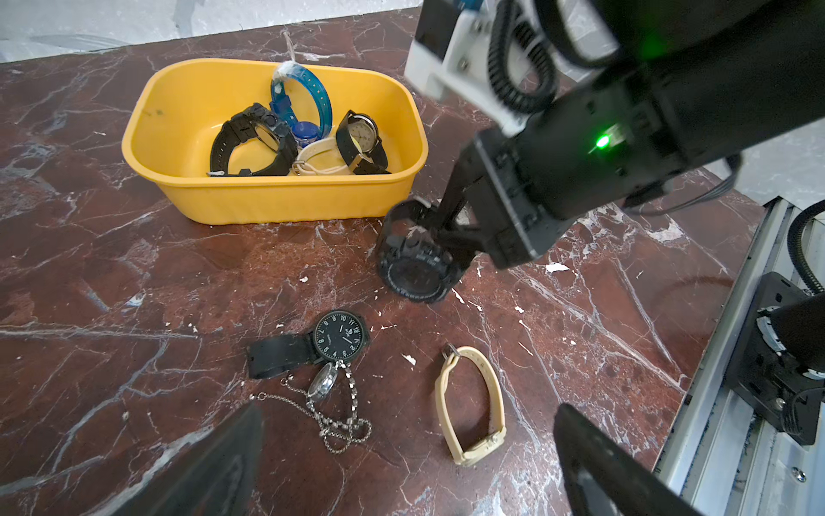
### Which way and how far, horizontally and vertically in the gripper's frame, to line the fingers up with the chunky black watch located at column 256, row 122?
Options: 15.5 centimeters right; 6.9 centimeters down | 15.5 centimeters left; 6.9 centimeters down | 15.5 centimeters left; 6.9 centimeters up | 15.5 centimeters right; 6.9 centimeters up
15.5 centimeters left; 6.9 centimeters up

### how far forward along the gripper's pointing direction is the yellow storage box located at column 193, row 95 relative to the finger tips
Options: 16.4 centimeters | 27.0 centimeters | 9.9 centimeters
27.0 centimeters

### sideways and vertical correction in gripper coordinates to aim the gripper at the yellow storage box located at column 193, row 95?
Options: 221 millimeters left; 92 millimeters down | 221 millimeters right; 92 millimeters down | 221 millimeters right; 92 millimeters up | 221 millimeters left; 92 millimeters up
221 millimeters left; 92 millimeters up

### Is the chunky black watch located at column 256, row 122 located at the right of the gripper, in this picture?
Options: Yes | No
No

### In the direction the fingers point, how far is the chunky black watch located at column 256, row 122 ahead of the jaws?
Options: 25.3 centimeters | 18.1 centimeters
25.3 centimeters

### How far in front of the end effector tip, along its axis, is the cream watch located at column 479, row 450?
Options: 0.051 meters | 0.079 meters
0.051 meters

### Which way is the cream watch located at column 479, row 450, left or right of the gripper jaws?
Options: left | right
right

